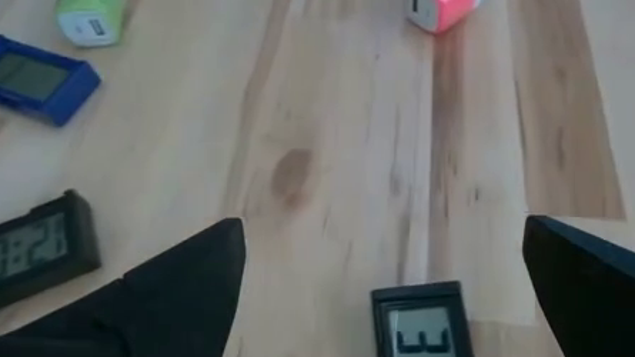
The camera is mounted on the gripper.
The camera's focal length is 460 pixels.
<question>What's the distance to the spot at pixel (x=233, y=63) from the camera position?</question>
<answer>about 26.2 cm</answer>
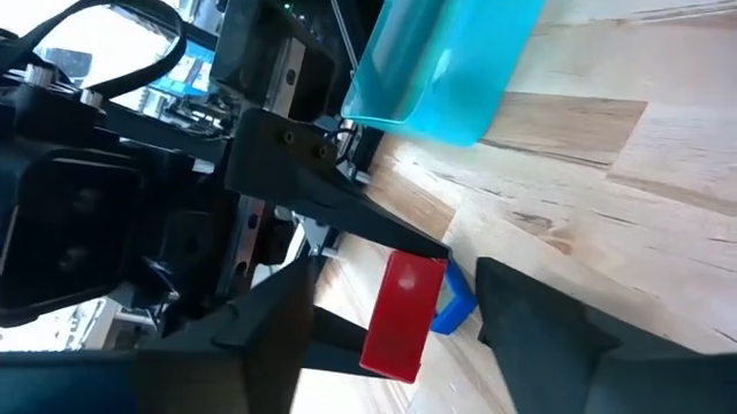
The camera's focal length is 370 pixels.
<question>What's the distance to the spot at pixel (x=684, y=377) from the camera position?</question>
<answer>about 4.3 cm</answer>
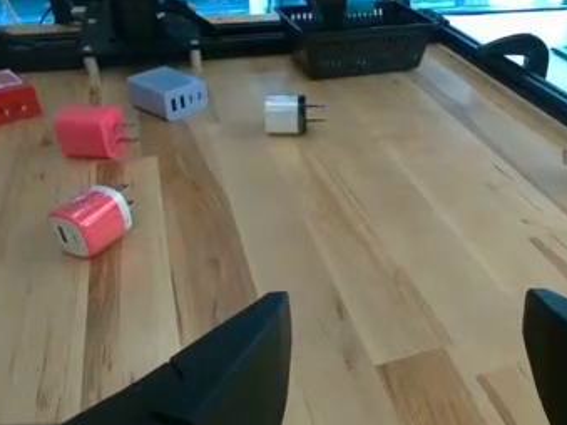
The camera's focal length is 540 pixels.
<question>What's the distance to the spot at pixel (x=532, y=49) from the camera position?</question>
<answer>about 58.2 cm</answer>
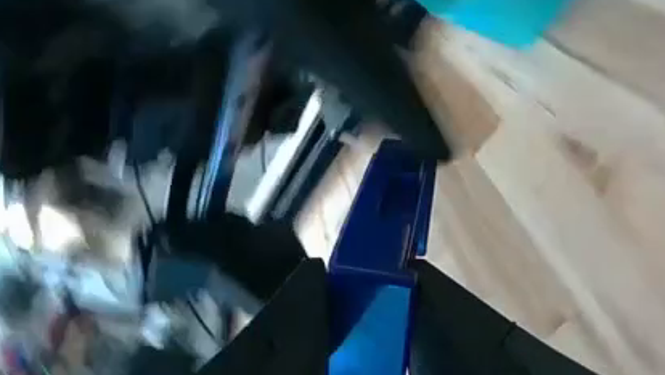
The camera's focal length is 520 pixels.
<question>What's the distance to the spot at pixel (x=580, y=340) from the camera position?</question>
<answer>about 24.7 cm</answer>
